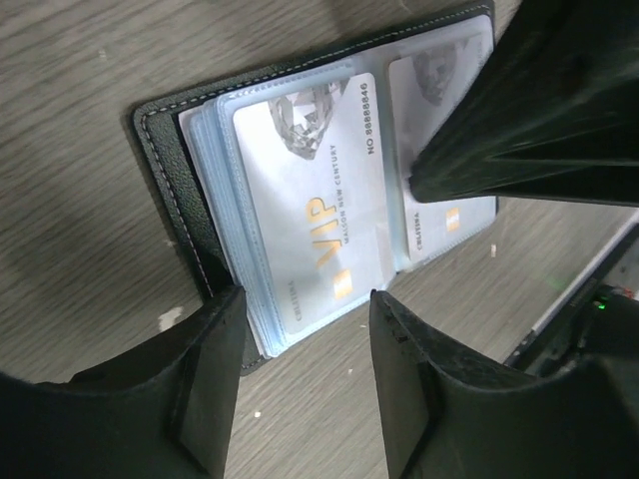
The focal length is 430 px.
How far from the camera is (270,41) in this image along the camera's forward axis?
5.33 inches

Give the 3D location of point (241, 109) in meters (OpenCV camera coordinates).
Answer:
(-0.023, -0.038, 0.126)

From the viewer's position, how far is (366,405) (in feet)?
0.731

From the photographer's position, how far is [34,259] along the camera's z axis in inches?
4.53

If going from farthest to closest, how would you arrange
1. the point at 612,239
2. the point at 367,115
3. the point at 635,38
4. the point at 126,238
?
1. the point at 612,239
2. the point at 367,115
3. the point at 126,238
4. the point at 635,38

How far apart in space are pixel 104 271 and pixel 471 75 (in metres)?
0.162

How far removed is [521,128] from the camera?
11.1cm

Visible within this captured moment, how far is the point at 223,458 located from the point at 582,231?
300mm

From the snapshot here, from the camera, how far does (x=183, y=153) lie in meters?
0.129

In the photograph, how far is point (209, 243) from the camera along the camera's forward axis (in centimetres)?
14.2

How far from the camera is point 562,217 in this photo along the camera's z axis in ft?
0.940

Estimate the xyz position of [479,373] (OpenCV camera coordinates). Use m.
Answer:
(0.026, 0.022, 0.070)

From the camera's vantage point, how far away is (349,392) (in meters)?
0.211

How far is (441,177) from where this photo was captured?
145 mm

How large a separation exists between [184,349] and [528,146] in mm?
111

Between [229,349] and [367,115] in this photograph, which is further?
[367,115]

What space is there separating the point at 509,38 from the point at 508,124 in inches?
0.93

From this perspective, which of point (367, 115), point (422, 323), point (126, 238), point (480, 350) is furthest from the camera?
point (480, 350)

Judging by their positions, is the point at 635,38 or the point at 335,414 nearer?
the point at 635,38

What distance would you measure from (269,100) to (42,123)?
0.061 meters

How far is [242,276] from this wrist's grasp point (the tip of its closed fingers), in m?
0.023

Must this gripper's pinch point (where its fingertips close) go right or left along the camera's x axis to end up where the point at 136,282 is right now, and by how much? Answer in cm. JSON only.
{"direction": "left", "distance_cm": 5.2}

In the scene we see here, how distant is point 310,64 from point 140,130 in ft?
0.195

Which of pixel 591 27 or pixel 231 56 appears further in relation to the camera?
pixel 231 56

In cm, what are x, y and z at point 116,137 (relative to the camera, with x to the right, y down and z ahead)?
(-5.6, -2.8, 11.8)

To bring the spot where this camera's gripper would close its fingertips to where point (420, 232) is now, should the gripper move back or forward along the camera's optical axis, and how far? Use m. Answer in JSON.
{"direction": "forward", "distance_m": 0.033}

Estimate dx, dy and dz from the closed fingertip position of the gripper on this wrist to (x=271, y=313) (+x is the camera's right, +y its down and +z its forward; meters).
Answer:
(-0.013, 0.008, 0.006)
